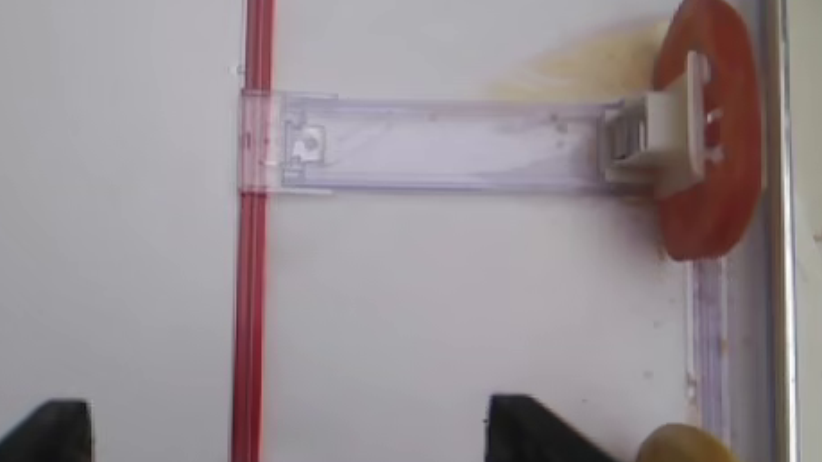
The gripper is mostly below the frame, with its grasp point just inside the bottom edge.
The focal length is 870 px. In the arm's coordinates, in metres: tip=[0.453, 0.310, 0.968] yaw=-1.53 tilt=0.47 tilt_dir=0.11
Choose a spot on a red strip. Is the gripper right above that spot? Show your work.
Red strip: pixel (253, 226)
Going straight down, the gripper lands at: (299, 386)
Offset right in the picture ≈ -0.017 m
Offset up in the picture ≈ 0.060 m
Picture right, in the arm's axes = (cos(yaw), sin(yaw)) = (cos(-1.53), sin(-1.53)) = (0.041, -0.999)
Picture up, in the arm's axes = (-sin(yaw), cos(yaw)) = (0.999, 0.041)
Move = offset right * picture right + offset up * picture up = -0.017 * (0.041, -0.999) + 0.060 * (0.999, 0.041) = (0.059, 0.019) m
New position = tip + move = (0.453, 0.310) + (0.059, 0.019) = (0.512, 0.329) m
Distance to move = sqrt(0.059^2 + 0.019^2) = 0.062 m
Lined up (within 0.02 m)? 0.062 >= 0.02, so no
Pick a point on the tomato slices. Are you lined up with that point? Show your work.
Tomato slices: pixel (704, 131)
Going straight down, the gripper lands at: (299, 386)
Offset right in the picture ≈ 0.127 m
Offset up in the picture ≈ 0.082 m
Picture right, in the arm's axes = (cos(yaw), sin(yaw)) = (cos(-1.53), sin(-1.53)) = (0.041, -0.999)
Picture up, in the arm's axes = (-sin(yaw), cos(yaw)) = (0.999, 0.041)
Move = offset right * picture right + offset up * picture up = 0.127 * (0.041, -0.999) + 0.082 * (0.999, 0.041) = (0.087, -0.124) m
New position = tip + move = (0.453, 0.310) + (0.087, -0.124) = (0.540, 0.186) m
Distance to move = sqrt(0.087^2 + (-0.124)^2) = 0.151 m
Lined up (within 0.02 m)? 0.151 >= 0.02, so no
